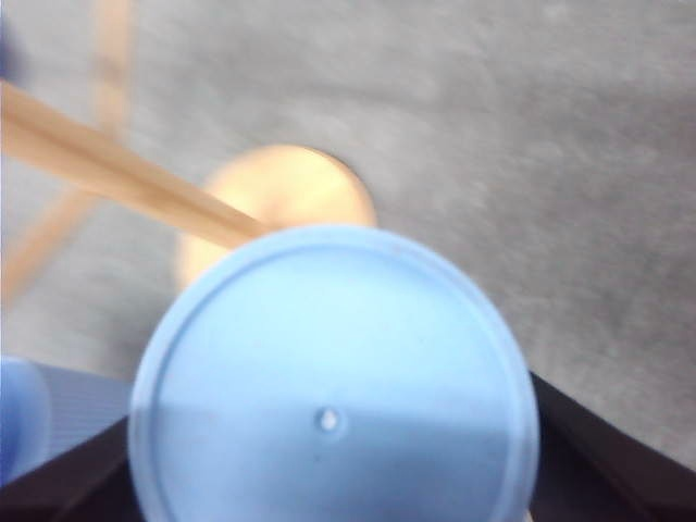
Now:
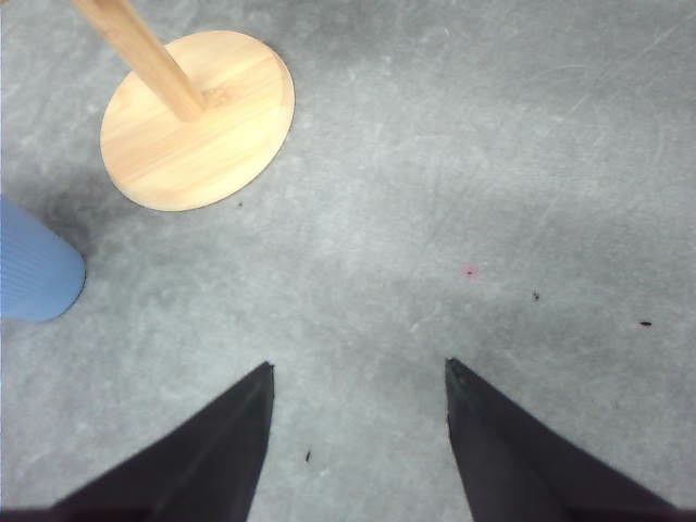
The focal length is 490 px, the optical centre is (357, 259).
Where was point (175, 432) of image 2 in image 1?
on the gripper
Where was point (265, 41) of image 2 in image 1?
[340, 157]
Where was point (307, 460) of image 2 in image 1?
out of view
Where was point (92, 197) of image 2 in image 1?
hidden
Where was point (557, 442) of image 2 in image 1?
on the gripper
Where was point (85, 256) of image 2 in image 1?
hidden
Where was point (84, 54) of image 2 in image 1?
hidden
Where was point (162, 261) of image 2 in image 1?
hidden
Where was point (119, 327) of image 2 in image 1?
hidden
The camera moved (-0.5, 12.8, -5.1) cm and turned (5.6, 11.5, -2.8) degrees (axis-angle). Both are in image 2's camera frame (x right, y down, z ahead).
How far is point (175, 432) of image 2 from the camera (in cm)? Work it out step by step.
In image 1: it moves with the camera, so can't triangulate
Depth ≈ 8.9 cm
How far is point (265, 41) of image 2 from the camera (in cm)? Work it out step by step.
In image 1: (340, 157)
Lens distortion: small
Without the rotation = (340, 157) rotated by (-5.6, -11.5, 2.8) degrees = (244, 201)
Shift in y = 201 − 41 = 160 px
Pixels from centre = 201 − 259 = -58 px
Depth = (focal length × move down − pixels from centre × move ahead) ÷ shift = (490 × 12.8 − (-58) × (-5.1)) ÷ 160 = (6272 − 295.8) ÷ 160 = 5976.2 ÷ 160 = 37.4 cm
